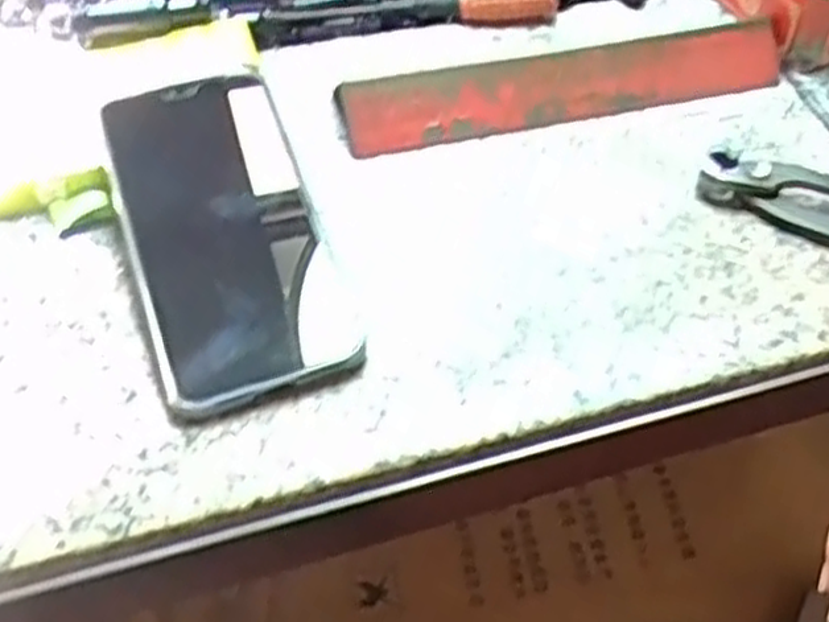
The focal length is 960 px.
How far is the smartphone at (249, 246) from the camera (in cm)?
38.9
